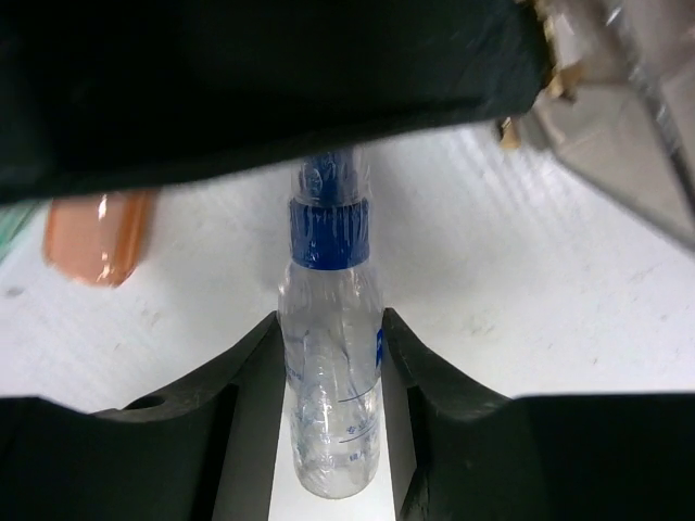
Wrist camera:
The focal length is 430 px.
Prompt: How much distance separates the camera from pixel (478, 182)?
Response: approximately 135 mm

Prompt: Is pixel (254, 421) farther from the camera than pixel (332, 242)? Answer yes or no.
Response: no

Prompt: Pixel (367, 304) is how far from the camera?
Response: approximately 134 mm

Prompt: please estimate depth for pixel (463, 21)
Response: approximately 65 mm

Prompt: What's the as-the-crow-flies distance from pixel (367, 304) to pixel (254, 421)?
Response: approximately 52 mm

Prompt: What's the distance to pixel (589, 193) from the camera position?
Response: approximately 136 mm

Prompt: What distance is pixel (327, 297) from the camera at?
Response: approximately 127 mm

